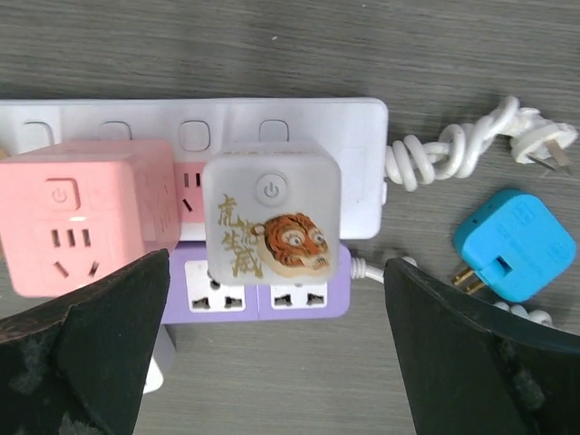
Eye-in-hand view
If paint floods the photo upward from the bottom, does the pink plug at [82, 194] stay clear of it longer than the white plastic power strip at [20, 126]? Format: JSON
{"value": "no"}
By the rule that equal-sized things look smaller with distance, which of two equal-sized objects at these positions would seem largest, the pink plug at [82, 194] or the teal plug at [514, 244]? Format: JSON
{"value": "the pink plug"}
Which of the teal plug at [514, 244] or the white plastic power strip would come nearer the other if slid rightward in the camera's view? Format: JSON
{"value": "the white plastic power strip"}
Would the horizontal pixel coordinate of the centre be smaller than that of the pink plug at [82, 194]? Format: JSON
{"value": "no"}
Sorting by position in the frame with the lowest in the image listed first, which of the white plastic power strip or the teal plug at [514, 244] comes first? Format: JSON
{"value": "the teal plug"}
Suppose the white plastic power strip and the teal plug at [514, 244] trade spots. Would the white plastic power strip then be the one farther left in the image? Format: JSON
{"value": "no"}
